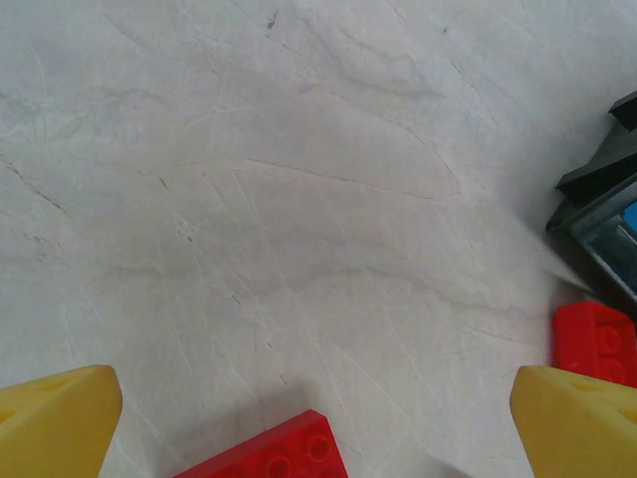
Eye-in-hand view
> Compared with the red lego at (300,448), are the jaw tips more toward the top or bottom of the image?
The jaw tips are nearer the top of the image than the red lego at (300,448).
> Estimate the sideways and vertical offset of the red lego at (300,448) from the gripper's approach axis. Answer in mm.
Shift 5 mm left and 57 mm down.
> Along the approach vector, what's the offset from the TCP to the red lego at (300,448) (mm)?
Around 25 mm to go.
